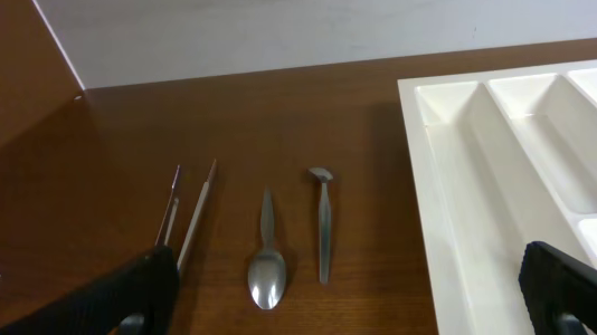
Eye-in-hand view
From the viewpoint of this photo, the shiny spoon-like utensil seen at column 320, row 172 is 37.4 centimeters away.
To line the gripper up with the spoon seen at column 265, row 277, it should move 6.2 centimeters to the left and 13.4 centimeters down.
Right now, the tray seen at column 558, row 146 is 34.6 centimeters from the gripper tips.
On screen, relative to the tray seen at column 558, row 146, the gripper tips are lower.
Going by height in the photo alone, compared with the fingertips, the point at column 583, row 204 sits higher.
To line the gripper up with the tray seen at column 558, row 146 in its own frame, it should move 21.0 centimeters to the right and 10.1 centimeters down.
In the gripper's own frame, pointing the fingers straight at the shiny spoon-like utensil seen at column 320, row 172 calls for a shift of 3.3 centimeters to the left and 12.7 centimeters down.
